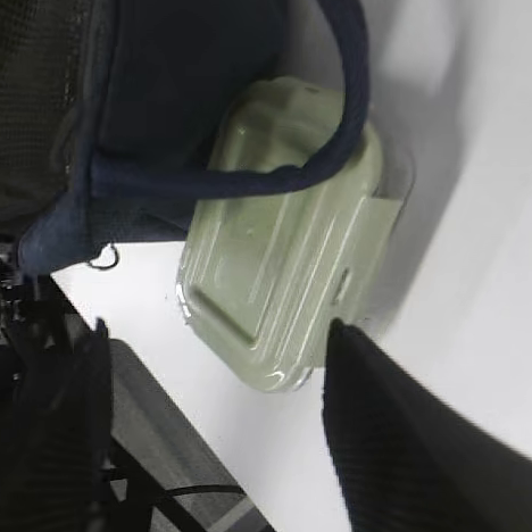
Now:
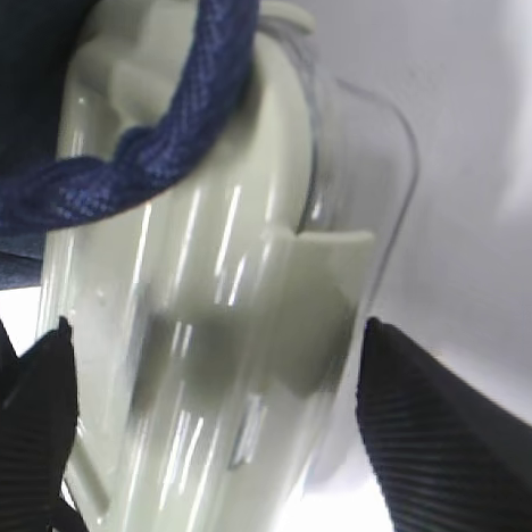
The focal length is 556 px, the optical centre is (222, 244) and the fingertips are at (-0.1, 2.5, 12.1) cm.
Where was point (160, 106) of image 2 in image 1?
[312, 140]
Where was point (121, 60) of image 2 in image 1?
[278, 115]
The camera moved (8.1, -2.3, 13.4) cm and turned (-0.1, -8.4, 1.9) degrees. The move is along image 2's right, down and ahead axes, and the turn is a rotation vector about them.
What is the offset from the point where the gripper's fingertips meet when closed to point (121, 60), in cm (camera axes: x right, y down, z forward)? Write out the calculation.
In image 1: (278, 115)
Lens distortion: small
Without the rotation = (278, 115) rotated by (0.1, 8.4, -1.9) degrees = (358, 107)
Disparity in x = 358 - 121 = 237 px
Pixels from centre = 358 - 222 = 136 px
Depth = (focal length · move right - pixels from centre · move ahead) / disparity = (556 · 8.1 - 136 · 13.4) / 237 = (4503.6 - 1822.4) / 237 = 2681.2 / 237 = 11.3 cm
Right of the camera = (x - centre x) · depth / focal length = (121 - 222) · 11.3 / 556 = -2.1 cm
Down from the camera = (y - centre y) · depth / focal length = (60 - 244) · 11.3 / 556 = -3.7 cm
From the fingertips = (right, down, depth) - fingertips = (-2.1, -3.7, 11.3) - (-0.1, 2.5, 12.1) = (-2.0, -6.2, -0.8) cm
Would closing now pinch that exact spot? no
